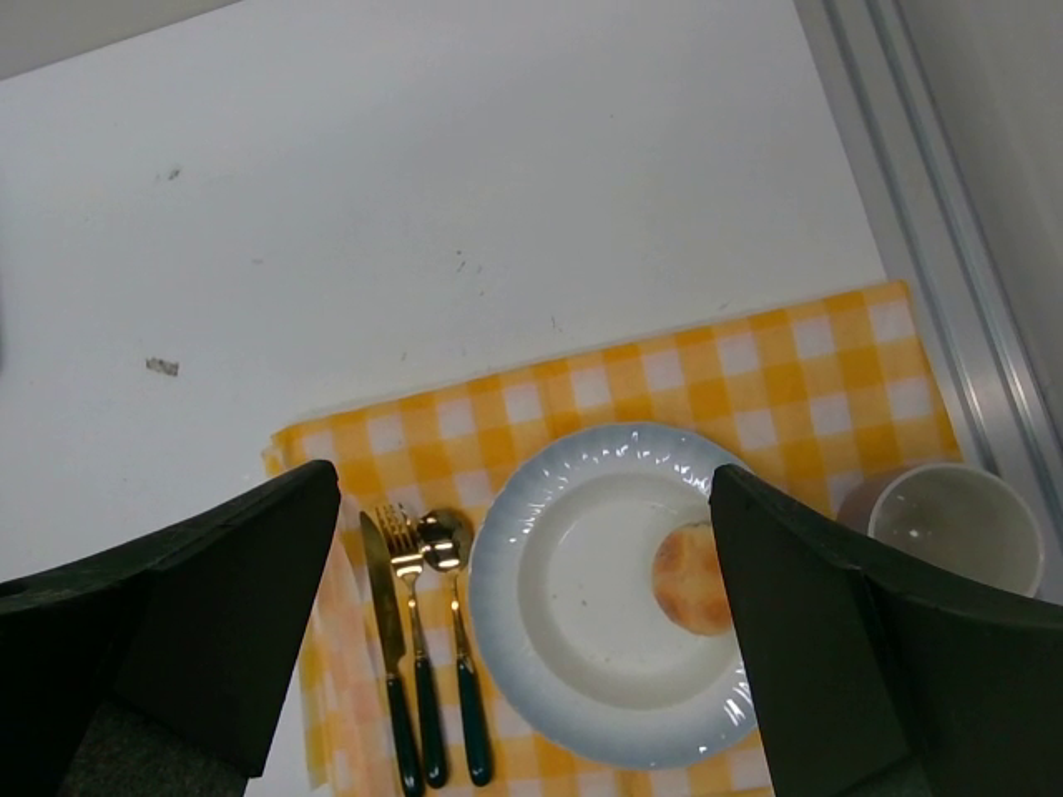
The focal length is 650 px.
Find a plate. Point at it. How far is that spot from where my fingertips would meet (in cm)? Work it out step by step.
Where the fingertips would meet: at (520, 477), depth ~ 14.9 cm
Plate: at (517, 616), depth ~ 41.6 cm
Ahead = object depth - fingertip depth = 41.6 - 14.9 = 26.7 cm
Right of the fingertips ~ -1.3 cm
Down from the fingertips ~ 12.3 cm
Total distance = sqrt(ahead**2 + right**2 + down**2) = sqrt(26.7**2 + (-1.3)**2 + 12.3**2) = 29.4 cm
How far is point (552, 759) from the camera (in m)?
0.418
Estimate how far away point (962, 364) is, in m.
0.447
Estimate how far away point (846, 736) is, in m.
0.079
